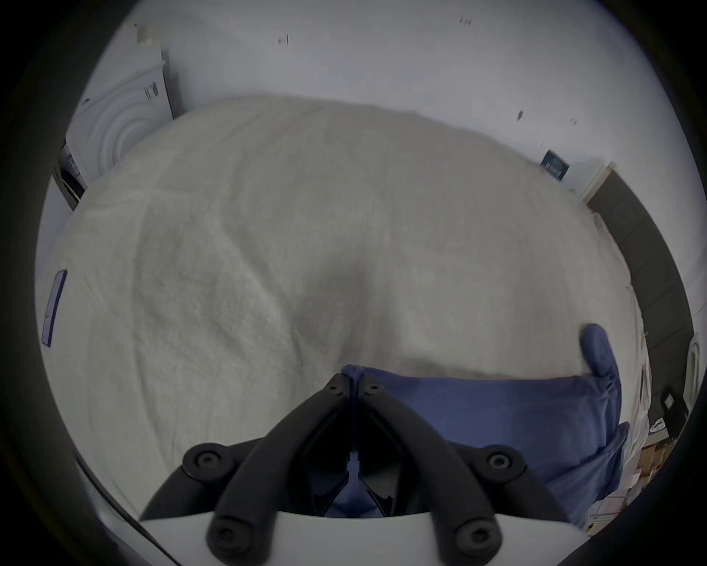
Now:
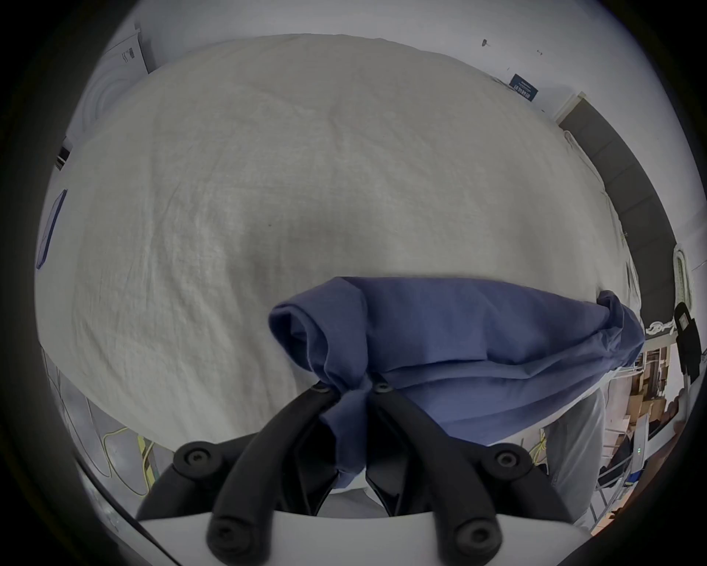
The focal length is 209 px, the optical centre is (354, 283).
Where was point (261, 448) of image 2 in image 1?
on the gripper
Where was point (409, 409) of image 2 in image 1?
on the gripper
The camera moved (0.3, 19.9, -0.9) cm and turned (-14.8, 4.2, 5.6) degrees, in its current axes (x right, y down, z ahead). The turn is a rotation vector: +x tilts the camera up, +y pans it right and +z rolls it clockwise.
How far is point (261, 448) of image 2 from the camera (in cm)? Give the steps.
Match in image 1: it moves with the camera, so can't triangulate
Depth ≈ 4.7 cm
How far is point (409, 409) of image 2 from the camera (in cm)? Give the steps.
Match in image 1: it moves with the camera, so can't triangulate
Depth ≈ 7.2 cm
